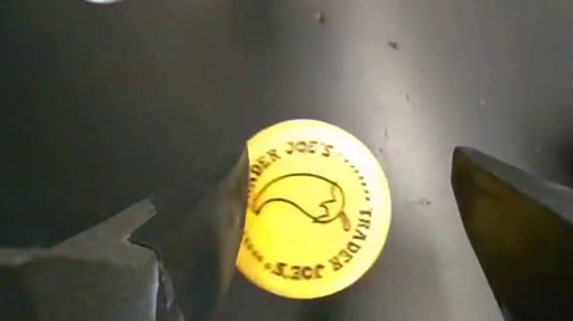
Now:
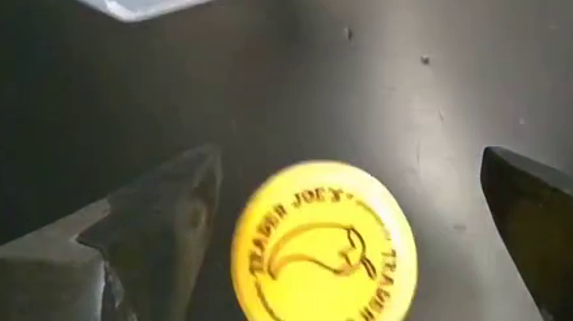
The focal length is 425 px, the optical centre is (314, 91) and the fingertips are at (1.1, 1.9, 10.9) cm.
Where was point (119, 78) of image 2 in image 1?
[90, 61]
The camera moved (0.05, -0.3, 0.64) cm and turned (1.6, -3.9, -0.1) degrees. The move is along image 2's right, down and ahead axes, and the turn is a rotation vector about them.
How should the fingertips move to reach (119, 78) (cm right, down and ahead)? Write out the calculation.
In image 1: (90, 61)
Lens distortion: small
Corrected for the turn = (90, 61) rotated by (-1.6, 3.9, 0.1) degrees = (126, 73)
Disparity in x = 126 - 119 = 7 px, too small to triangulate
Estimated depth ≈ 24.6 cm
Right of the camera = (x - centre x) × depth / focal length = (119 - 314) × 24.6 / 425 = -11.3 cm
Down from the camera = (y - centre y) × depth / focal length = (78 - 91) × 24.6 / 425 = -0.8 cm
Offset = (right, down, depth) - fingertips = (-11.3, -0.8, 24.6) - (1.1, 1.9, 10.9) = (-12.4, -2.7, 13.7) cm
Between the fingers? no
